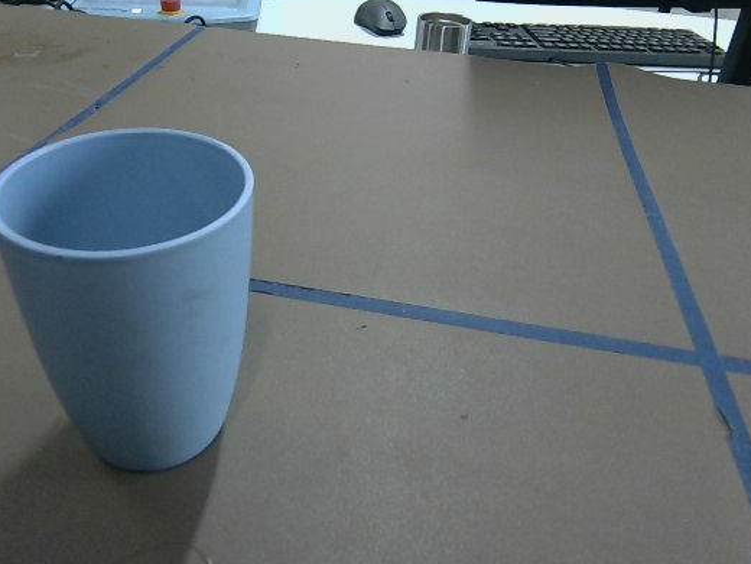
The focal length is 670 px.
1. Distance of the cup seen at [123, 227] from the lens? Answer in cm. Return JSON.
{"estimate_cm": 24.4}
2. Would you mind estimating how wide the cup seen at [123, 227] is? Answer in cm. Return JSON.
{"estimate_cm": 7.0}
3. how long the cup seen at [123, 227] in real life
Answer in cm. Return JSON.
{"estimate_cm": 11.8}
